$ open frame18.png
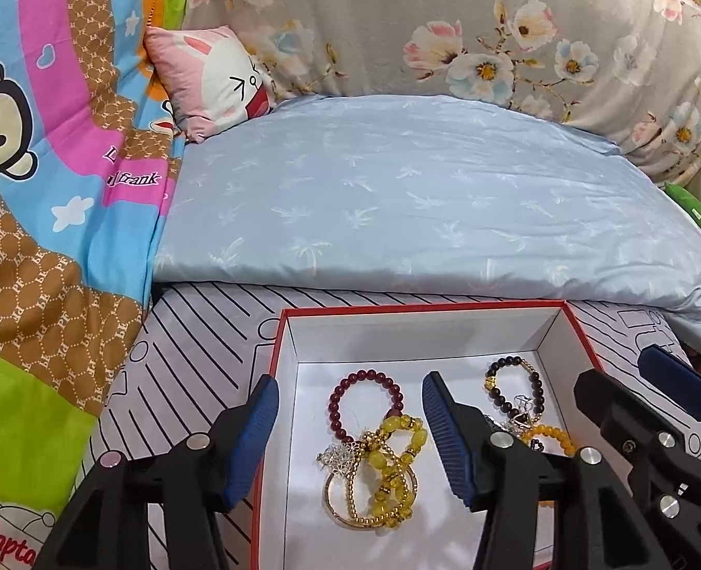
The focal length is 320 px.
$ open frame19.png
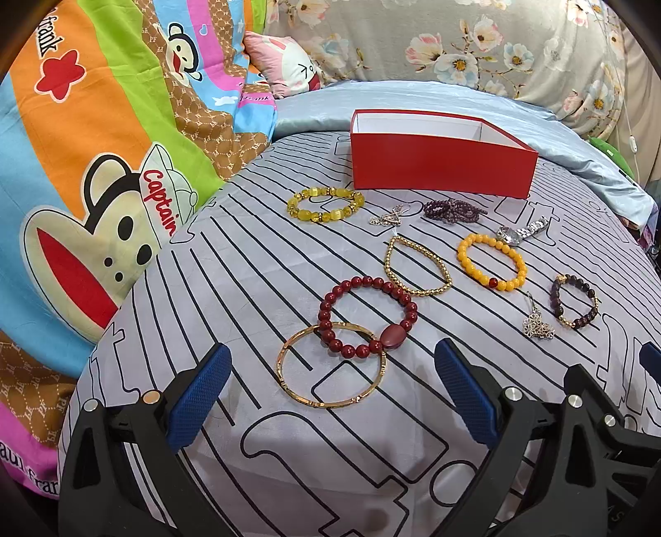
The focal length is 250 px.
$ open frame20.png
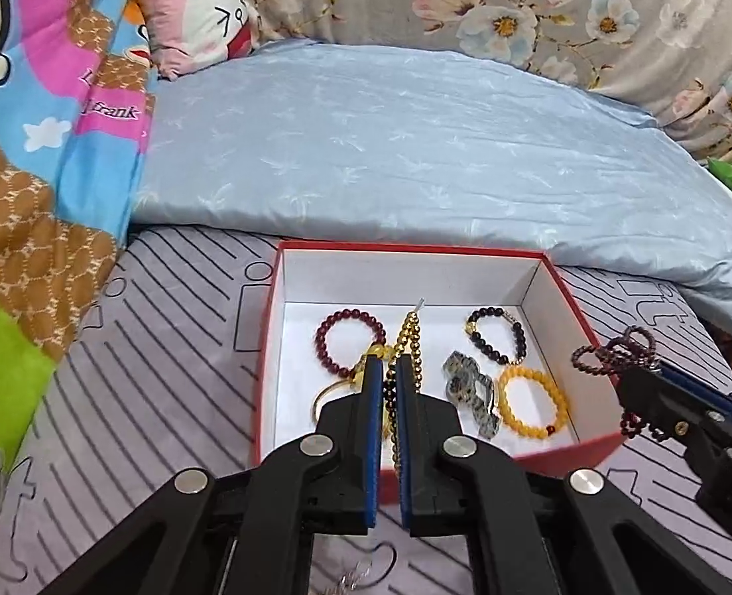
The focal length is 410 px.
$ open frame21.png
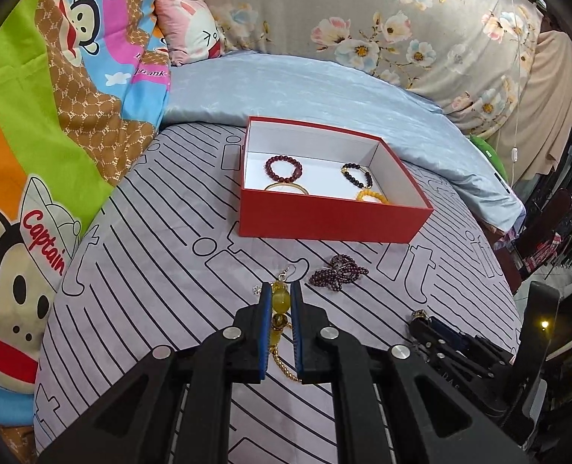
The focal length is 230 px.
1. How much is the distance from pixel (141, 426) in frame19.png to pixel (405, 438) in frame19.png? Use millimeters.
112
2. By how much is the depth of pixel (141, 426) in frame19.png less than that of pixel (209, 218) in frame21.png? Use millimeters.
208
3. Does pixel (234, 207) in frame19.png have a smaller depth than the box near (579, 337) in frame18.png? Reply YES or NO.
NO
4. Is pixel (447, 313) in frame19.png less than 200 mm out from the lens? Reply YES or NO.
YES
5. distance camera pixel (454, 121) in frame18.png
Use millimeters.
735
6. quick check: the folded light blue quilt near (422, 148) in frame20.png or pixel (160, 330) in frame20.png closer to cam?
pixel (160, 330) in frame20.png
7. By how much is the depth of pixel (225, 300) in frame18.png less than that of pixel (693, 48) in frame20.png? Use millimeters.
402
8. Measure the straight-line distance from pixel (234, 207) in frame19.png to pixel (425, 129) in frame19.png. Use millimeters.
329
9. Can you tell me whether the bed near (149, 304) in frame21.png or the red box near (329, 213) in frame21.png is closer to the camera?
bed
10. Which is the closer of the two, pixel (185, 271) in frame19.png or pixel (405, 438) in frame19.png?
pixel (405, 438) in frame19.png
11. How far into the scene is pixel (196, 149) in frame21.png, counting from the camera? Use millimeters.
342
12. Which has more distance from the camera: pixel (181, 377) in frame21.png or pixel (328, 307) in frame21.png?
pixel (328, 307) in frame21.png
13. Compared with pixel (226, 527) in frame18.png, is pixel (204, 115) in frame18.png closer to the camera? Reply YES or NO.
NO
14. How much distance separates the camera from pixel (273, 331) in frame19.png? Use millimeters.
157
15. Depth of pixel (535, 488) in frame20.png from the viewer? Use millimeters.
74
